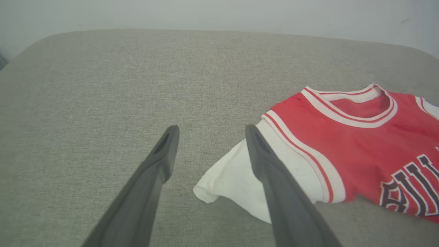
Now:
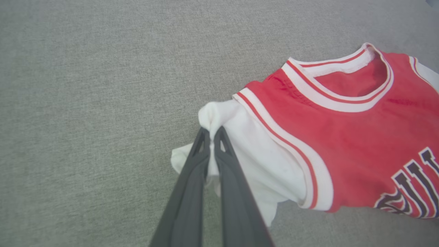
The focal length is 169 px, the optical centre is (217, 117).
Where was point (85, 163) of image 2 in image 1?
[162, 129]
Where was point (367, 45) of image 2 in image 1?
[374, 85]
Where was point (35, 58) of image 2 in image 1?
[139, 70]
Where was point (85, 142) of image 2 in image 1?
[163, 118]
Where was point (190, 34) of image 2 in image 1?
[236, 67]
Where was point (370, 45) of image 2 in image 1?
[377, 85]
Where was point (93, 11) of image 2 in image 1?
[176, 50]
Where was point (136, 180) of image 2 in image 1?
[192, 145]
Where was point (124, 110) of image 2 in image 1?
[190, 104]
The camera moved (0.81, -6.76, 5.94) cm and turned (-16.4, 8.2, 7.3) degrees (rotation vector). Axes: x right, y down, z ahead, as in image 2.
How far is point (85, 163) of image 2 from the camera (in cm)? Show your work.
Same point in image 1: (162, 129)
Lens distortion: small
Without the rotation = (162, 129) rotated by (16.4, -8.2, -7.3) degrees = (132, 89)
Parallax in y = 89 - 163 = -74 px
Pixels from centre = 89 - 117 = -28 px
Depth = (focal length · move down - pixels from centre · move ahead) / parallax = (169 · (-6.76) - (-28) · 5.94) / (-74) = (-1142.44 - (-166.32)) / (-74) = -976.12 / (-74) = 13.2 cm
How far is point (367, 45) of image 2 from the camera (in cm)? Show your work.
Same point in image 1: (374, 85)
Lens distortion: too large to triangulate
Estimated depth ≈ 22.5 cm
